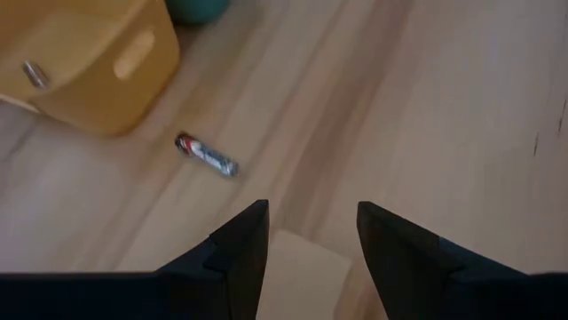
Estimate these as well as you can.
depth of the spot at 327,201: 16.0 cm
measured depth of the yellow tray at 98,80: 14.7 cm
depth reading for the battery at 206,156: 17.1 cm
